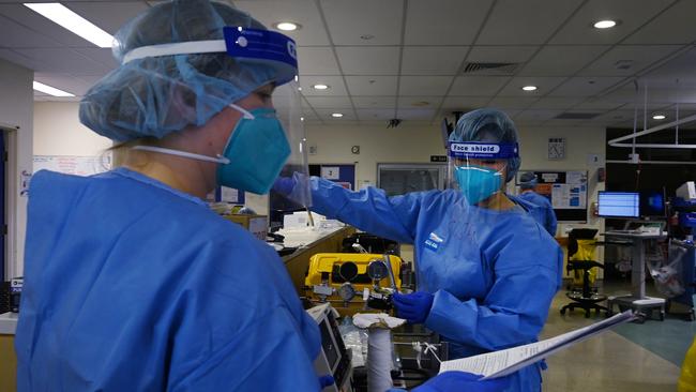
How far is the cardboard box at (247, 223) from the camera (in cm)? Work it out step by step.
Endpoints: (224, 214), (265, 240)
Real size ≈ 19.2 cm
Size in the image = √((265 - 224)² + (240 - 214)²) = 49 px
Focal length ≈ 490 px
Depth = focal length × real size / size in the image = 490 × 19.2 / 49 = 192.0 cm
